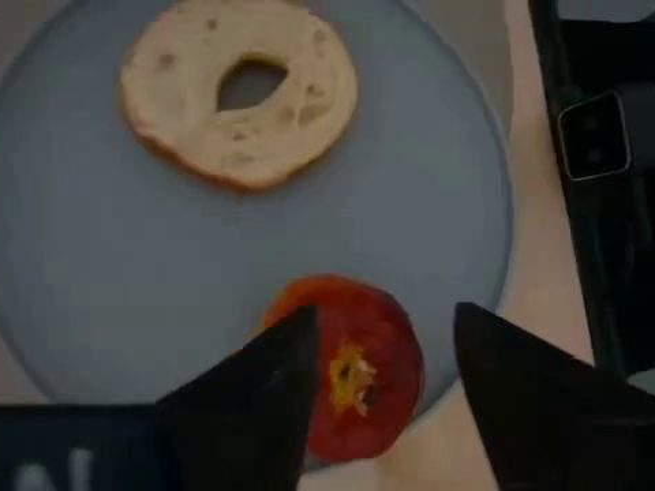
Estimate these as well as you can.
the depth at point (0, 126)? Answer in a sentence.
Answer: The camera is 209 millimeters from point (0, 126).
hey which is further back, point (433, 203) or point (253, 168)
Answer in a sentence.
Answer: Point (433, 203) sits farther back.
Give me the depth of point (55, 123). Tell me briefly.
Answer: Looks like 213 millimeters.
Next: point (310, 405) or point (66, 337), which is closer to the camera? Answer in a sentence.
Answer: It's point (310, 405).
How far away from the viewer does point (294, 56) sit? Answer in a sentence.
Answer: That's 216 millimeters.
